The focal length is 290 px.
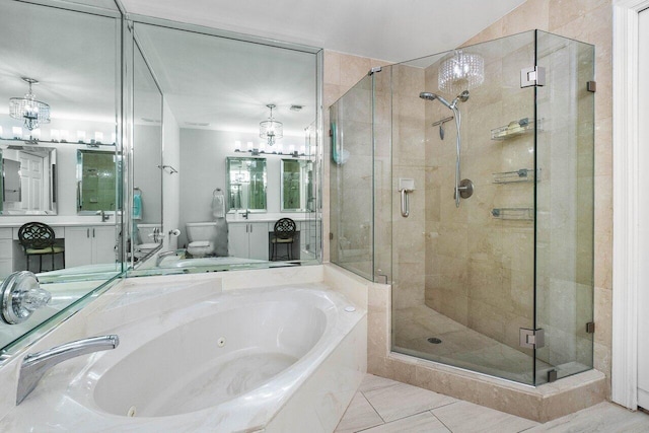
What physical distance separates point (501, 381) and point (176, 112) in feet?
8.82

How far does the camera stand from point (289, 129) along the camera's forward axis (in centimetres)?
247

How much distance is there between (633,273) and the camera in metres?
1.51

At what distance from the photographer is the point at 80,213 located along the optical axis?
144 cm

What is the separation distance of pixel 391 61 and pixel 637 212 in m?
2.16

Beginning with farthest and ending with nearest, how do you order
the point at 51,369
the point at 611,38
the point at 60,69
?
the point at 611,38, the point at 60,69, the point at 51,369

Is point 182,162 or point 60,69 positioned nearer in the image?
point 60,69

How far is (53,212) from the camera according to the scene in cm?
122

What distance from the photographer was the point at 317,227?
100 inches

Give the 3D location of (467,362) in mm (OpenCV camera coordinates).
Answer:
(838, 853, 1710)

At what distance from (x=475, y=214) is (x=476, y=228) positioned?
4.3 inches

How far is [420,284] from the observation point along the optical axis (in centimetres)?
241

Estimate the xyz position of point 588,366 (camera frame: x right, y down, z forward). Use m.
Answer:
(1.50, 0.85, 1.66)

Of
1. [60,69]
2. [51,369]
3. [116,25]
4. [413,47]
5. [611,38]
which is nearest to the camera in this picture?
[51,369]

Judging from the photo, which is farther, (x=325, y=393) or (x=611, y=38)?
(x=611, y=38)

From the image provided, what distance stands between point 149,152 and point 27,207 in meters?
1.15

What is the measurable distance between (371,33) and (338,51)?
358 millimetres

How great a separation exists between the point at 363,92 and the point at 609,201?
1705 mm

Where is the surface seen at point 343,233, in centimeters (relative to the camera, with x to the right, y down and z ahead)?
(16, 15, 248)

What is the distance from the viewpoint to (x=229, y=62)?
89.9 inches

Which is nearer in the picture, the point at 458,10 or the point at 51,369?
the point at 51,369

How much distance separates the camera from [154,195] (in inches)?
83.2

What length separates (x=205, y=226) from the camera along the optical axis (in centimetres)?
225
